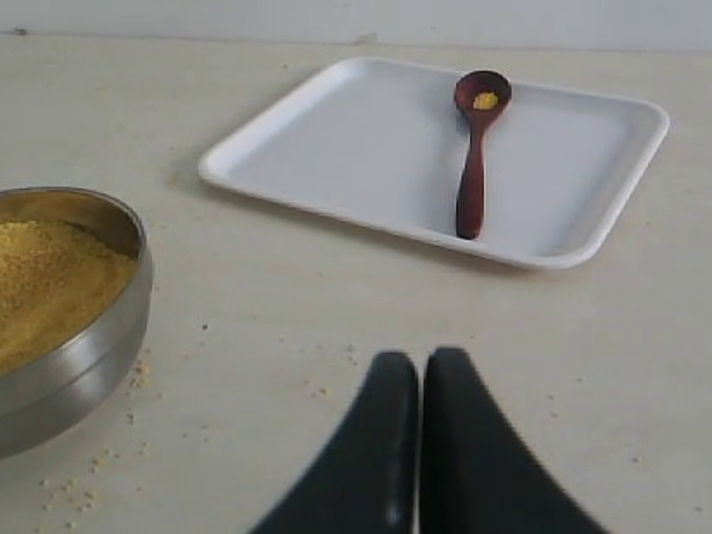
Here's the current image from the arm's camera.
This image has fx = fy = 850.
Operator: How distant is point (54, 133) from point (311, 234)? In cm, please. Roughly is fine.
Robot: 24 cm
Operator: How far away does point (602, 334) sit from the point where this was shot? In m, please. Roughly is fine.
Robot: 0.40 m
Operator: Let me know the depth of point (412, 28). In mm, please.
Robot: 676 mm
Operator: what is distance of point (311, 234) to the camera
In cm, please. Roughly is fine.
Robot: 49 cm
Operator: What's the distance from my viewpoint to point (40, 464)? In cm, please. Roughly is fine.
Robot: 38 cm
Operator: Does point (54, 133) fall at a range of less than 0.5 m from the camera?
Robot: no
